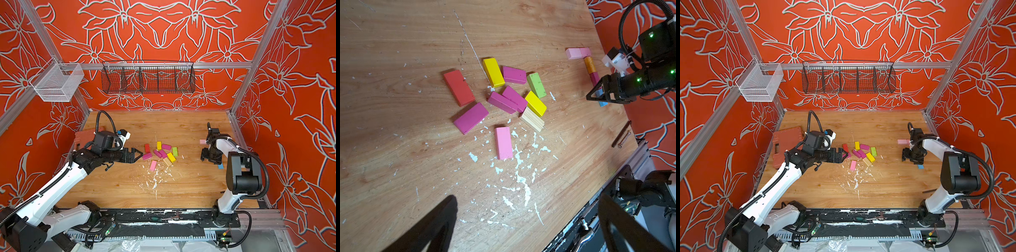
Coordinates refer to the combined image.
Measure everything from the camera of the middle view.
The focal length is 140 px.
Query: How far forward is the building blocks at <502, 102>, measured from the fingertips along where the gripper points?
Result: About 211 mm.
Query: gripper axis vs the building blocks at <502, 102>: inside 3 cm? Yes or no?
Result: No.
